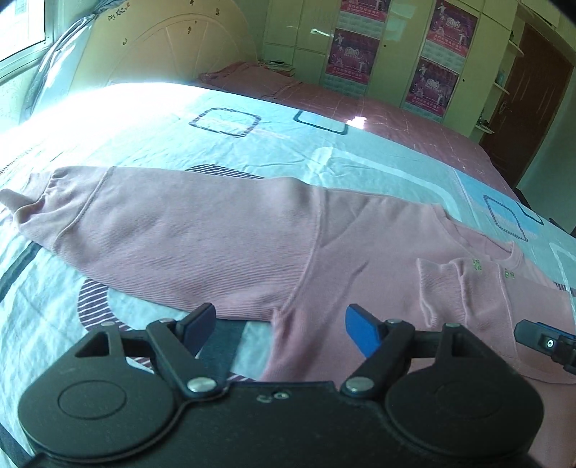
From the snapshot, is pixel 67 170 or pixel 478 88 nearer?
pixel 67 170

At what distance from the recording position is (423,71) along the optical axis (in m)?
1.708

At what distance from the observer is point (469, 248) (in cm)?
29.9

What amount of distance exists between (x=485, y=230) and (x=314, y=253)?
0.319 meters

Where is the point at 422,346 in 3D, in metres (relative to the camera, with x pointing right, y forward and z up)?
(0.055, 0.090, -0.040)

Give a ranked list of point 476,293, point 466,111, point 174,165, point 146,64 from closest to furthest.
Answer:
point 476,293 < point 174,165 < point 146,64 < point 466,111

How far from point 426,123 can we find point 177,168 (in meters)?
1.759

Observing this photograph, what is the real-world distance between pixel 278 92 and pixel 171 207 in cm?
147.7

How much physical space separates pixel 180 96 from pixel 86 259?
43.5 cm

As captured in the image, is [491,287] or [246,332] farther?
[491,287]

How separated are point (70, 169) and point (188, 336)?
334 millimetres

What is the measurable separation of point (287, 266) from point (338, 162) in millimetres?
223

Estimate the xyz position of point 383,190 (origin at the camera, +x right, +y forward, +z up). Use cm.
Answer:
(14.6, 36.0, 7.7)

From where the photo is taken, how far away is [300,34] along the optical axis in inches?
71.24

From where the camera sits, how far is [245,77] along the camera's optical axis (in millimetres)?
1446

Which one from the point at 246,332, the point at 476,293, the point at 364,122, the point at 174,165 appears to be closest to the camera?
the point at 246,332

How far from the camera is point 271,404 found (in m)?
0.054

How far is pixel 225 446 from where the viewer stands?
0.135ft

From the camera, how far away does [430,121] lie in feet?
5.111

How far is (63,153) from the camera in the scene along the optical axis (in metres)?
0.299

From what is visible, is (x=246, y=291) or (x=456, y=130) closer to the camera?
(x=246, y=291)

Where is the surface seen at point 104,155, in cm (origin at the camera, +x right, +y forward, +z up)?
(-25.7, 31.2, 12.9)

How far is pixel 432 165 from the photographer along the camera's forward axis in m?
0.454
